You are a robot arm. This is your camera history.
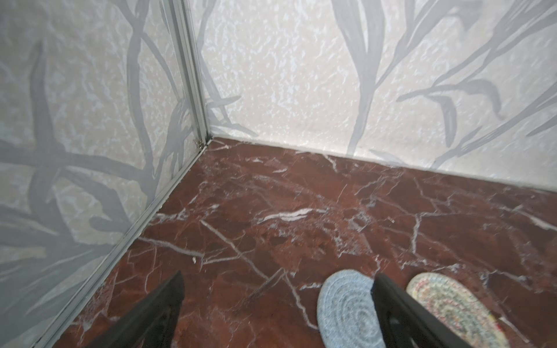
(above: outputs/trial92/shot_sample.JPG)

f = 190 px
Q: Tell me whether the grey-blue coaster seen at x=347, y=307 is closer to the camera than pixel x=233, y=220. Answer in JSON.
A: {"value": true}
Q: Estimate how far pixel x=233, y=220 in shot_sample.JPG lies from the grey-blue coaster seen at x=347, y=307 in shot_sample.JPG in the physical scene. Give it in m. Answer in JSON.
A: {"value_m": 0.196}
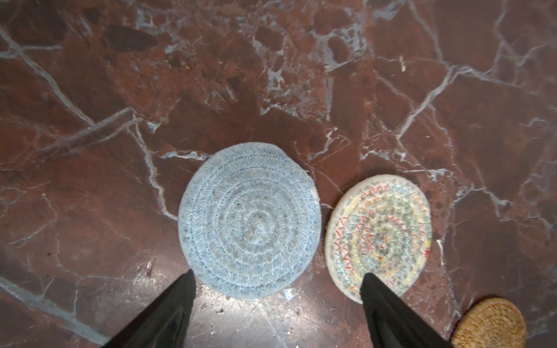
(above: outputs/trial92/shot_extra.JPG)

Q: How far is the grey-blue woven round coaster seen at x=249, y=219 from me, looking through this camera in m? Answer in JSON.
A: {"value_m": 0.143}
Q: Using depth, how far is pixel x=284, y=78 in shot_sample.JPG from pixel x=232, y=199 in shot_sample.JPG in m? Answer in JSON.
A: {"value_m": 0.270}
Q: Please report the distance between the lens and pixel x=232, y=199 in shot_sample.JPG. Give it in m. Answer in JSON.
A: {"value_m": 0.355}
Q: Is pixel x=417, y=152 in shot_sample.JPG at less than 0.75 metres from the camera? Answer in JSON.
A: {"value": true}
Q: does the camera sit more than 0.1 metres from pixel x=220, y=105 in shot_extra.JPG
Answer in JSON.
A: {"value": true}
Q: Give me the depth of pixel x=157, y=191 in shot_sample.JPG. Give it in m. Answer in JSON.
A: {"value_m": 0.413}
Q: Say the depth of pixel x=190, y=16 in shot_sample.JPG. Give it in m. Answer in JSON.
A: {"value_m": 0.396}
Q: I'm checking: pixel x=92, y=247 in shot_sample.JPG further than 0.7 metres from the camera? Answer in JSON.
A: {"value": false}
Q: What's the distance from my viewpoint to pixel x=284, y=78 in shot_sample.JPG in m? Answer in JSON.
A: {"value_m": 0.431}
